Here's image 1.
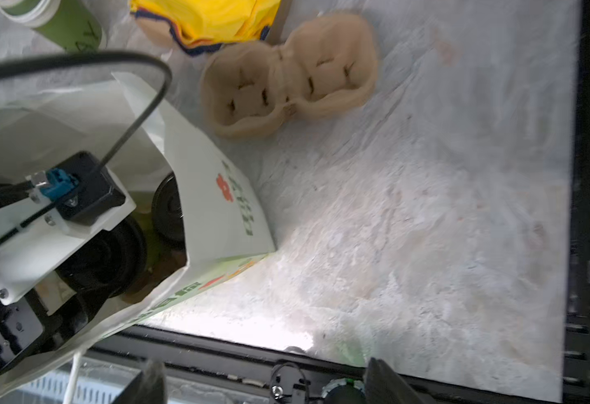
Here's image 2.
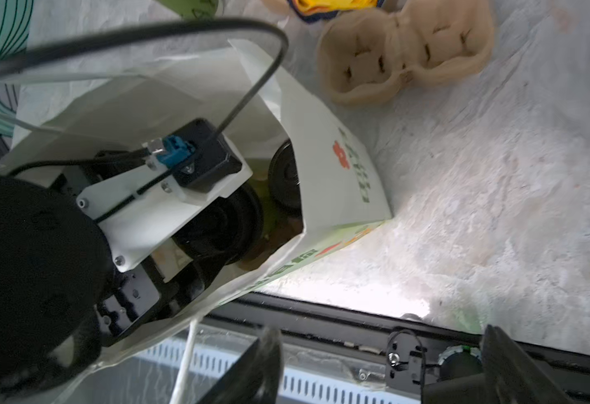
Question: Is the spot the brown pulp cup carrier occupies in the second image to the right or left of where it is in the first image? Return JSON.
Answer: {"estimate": "right"}

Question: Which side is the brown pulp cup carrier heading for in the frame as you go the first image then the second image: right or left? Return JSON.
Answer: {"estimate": "right"}

